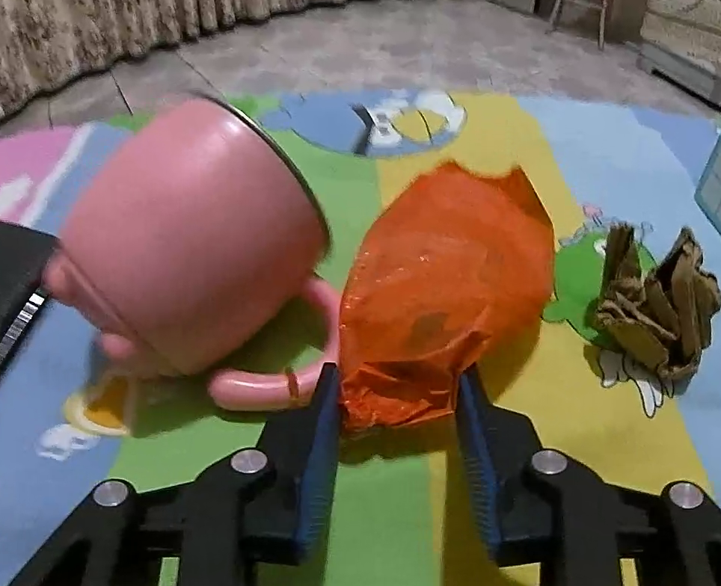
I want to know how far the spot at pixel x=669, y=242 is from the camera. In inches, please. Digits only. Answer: 7.3
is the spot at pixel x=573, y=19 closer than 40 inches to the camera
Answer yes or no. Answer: no
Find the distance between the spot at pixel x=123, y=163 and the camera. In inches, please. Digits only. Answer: 4.6
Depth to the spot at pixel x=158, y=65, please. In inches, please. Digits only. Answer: 64.8
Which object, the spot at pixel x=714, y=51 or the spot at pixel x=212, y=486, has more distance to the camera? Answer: spot at pixel x=714, y=51
